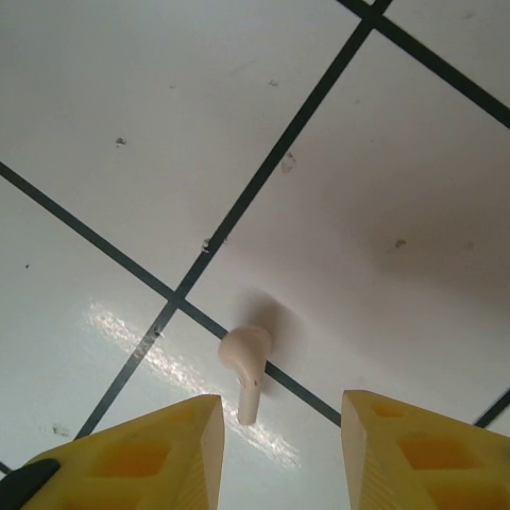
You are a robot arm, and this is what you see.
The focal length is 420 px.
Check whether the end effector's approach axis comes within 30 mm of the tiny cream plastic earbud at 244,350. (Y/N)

Y

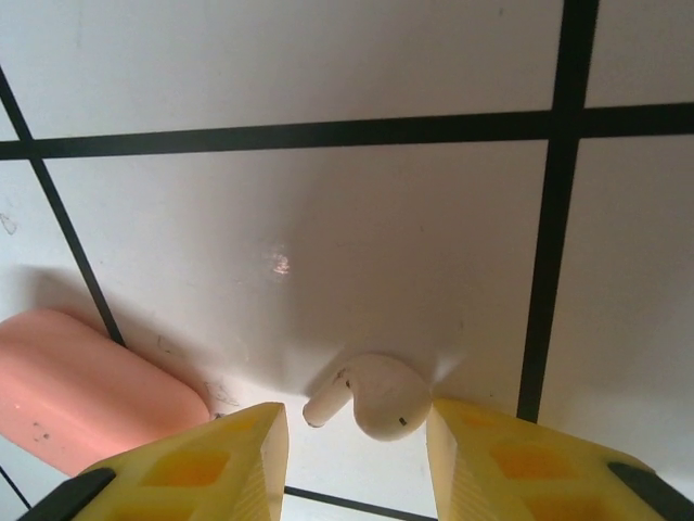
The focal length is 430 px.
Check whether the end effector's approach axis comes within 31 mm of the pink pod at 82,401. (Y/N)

N

